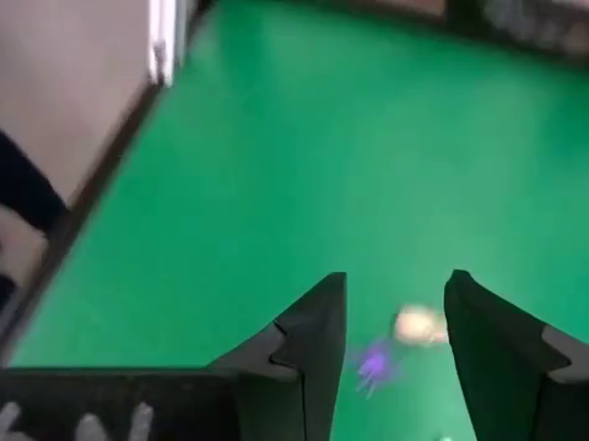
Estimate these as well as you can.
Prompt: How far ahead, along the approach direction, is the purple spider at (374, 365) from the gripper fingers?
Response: About 9.2 cm along the axis.

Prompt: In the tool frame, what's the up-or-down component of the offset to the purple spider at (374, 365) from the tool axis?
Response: About 10.4 cm down.

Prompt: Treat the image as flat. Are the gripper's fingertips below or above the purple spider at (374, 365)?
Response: In the image, the gripper's fingertips are above the purple spider at (374, 365).

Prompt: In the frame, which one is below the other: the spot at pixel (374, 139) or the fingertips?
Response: The fingertips appear below the spot at pixel (374, 139) in the frame.

